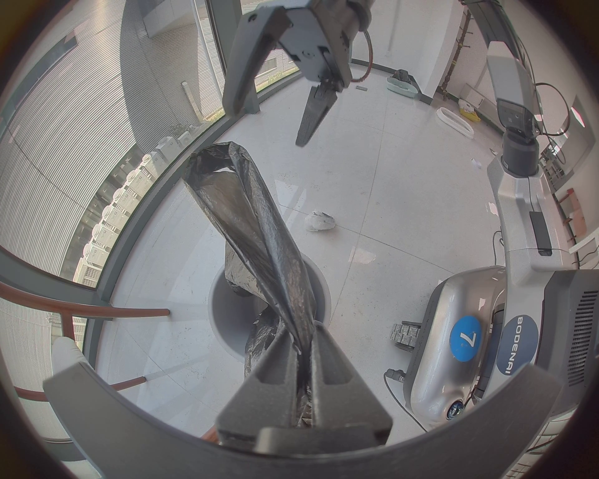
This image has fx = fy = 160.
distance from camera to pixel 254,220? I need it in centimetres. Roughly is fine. Close to 9 cm.
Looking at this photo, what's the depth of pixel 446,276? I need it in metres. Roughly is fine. About 0.51 m.
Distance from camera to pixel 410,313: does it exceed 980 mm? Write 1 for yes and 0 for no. 0
